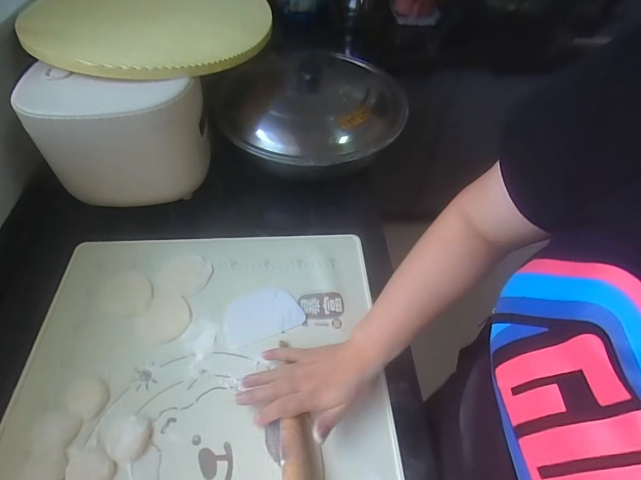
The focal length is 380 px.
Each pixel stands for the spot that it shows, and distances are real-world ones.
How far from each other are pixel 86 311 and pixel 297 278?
0.959 ft

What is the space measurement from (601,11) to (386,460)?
1.378 m

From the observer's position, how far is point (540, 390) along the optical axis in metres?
0.220

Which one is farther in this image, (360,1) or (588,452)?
(360,1)

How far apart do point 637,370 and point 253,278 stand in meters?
0.450

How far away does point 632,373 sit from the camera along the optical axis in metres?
0.185

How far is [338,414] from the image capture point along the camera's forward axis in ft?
1.372

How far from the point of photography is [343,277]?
560 mm

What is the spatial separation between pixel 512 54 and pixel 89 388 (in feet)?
4.308

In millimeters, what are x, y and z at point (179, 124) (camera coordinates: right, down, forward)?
(-203, -166, 524)

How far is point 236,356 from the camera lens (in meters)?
0.487

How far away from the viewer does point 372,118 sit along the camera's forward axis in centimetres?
62.0

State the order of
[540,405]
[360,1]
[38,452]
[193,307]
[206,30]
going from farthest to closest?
1. [360,1]
2. [206,30]
3. [193,307]
4. [38,452]
5. [540,405]

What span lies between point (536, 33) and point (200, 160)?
1.090 metres

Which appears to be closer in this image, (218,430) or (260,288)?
(218,430)

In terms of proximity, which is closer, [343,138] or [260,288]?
[260,288]

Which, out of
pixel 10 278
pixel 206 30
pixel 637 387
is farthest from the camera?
pixel 206 30

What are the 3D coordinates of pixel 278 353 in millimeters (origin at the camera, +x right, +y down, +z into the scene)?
(-54, 139, 474)

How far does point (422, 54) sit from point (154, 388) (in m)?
1.167

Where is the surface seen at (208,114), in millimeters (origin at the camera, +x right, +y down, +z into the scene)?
(-178, -200, 582)

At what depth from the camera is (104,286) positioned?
524mm

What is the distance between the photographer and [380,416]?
0.431 meters

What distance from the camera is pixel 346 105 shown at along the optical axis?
63.3cm
